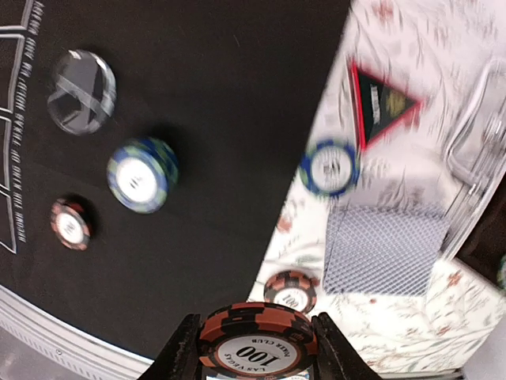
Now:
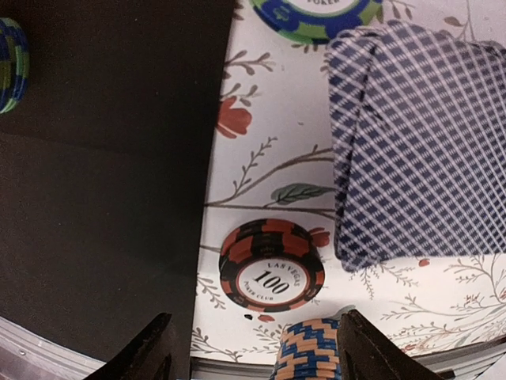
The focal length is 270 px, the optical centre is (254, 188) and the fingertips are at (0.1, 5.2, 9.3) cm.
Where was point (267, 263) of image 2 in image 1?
[290, 291]
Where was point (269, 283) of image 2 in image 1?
[289, 301]
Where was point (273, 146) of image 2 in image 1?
[299, 238]
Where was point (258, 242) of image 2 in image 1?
[287, 281]
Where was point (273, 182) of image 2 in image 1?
[296, 254]
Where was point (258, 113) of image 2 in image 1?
[295, 224]
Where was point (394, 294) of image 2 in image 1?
[355, 318]
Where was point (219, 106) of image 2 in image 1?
[278, 218]
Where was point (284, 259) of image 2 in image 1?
[298, 289]
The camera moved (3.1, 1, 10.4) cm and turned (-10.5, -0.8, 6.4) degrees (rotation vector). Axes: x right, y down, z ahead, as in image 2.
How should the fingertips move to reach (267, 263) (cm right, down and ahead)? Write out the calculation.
Match in image 1: (290, 291)
Lens distortion: too large to triangulate
Depth ~ 9.1 cm
Right of the camera = (x - centre x) * depth / focal length = (267 - 254) * 9.1 / 270 = 0.4 cm
Down from the camera = (y - centre y) * depth / focal length = (263 - 188) * 9.1 / 270 = 2.5 cm
Offset = (right, down, depth) - fingertips = (0.4, 2.5, 9.1) - (0.1, 5.2, 9.3) = (0.3, -2.7, -0.2) cm
Between the fingers? no
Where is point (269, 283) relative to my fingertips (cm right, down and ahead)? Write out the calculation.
Match in image 1: (289, 301)
Lens distortion: too large to triangulate
Depth ~ 9.6 cm
Right of the camera ~ 0.6 cm
Down from the camera ~ 3.6 cm
Offset = (right, down, depth) - fingertips = (0.6, 3.6, 9.6) - (0.1, 5.2, 9.3) = (0.5, -1.6, 0.3) cm
Between the fingers? maybe
